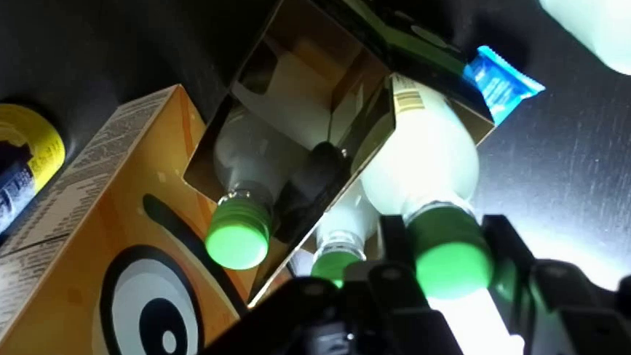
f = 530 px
1. Which of the small blue packet at pixel 499,83 and the spot at 300,17 is the camera farther from?
small blue packet at pixel 499,83
2. From where the camera sits, does the spot at 531,157 lie nearer than the tall orange box at pixel 150,316? (Y/N)
N
3. Is the spot at 94,283 further away from the camera than the spot at 565,102? (Y/N)
N
4. I'd like the distance from the camera to the spot at 453,285. Report lengths in centimetres. Number only.
15.4
5. How far off is the spot at 538,219 from whoever took this picture? Report lengths in centimetres. Number only.
40.5
6. In three-dimensional space, how far apart are the small blue packet at pixel 499,83 and the tall orange box at pixel 150,316? Report lengths in centimetres. Number only.
24.4
